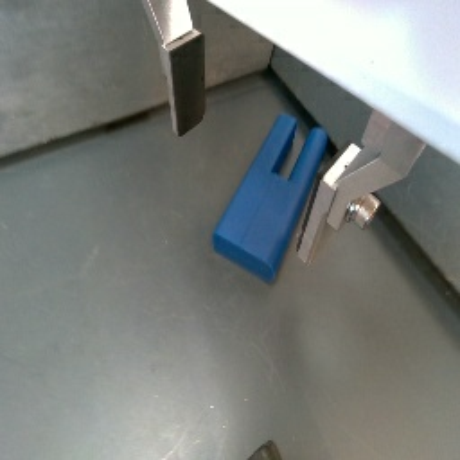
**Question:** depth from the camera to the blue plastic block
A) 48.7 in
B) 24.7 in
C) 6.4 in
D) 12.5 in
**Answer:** C

